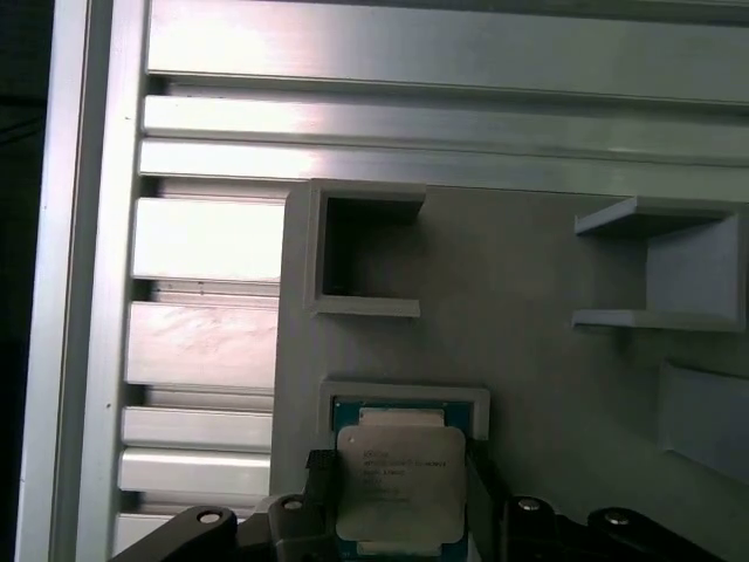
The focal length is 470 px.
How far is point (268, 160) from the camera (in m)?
0.179
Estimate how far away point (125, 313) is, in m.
0.177
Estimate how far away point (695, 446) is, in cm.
15.4
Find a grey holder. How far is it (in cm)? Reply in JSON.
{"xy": [695, 239], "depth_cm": 14.5}
